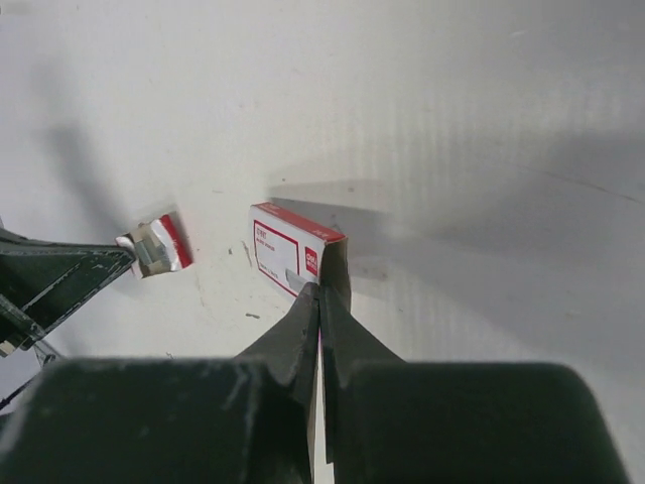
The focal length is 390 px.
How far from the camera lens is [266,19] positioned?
0.171m

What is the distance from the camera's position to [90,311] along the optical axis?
44.9cm

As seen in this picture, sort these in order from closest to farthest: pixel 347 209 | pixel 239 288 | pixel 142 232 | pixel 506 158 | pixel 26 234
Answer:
pixel 506 158 → pixel 347 209 → pixel 239 288 → pixel 142 232 → pixel 26 234

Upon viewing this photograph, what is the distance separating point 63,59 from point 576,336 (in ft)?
1.274

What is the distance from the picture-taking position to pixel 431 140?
13.9 cm

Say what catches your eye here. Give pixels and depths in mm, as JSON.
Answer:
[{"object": "red-and-white box", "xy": [287, 252], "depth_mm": 162}]

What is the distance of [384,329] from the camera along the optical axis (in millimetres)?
177

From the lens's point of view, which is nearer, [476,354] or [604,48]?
[604,48]

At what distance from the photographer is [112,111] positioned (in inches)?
11.14

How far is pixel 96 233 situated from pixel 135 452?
15.63 inches

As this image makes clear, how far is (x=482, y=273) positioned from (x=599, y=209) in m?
0.042

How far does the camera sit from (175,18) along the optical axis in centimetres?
21.0

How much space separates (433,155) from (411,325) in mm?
71

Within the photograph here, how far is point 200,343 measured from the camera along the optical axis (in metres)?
0.295

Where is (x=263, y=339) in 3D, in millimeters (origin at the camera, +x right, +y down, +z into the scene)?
(-14, 22, 91)

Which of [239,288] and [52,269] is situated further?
[52,269]

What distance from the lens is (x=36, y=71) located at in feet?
1.155

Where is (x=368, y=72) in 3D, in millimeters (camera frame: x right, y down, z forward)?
(17, -65, 147)
